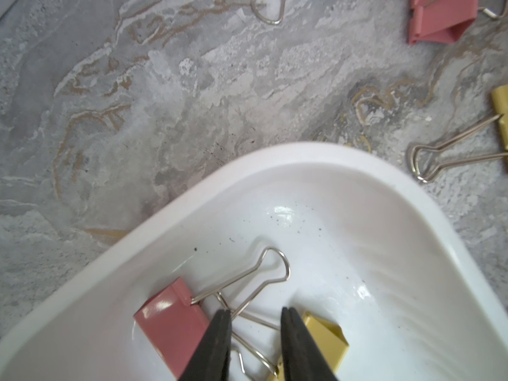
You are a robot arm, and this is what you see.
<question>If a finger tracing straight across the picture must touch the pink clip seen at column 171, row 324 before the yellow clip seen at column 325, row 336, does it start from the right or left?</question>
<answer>Left.</answer>
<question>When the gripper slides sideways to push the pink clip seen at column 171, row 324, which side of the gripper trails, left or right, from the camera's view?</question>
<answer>Right.</answer>
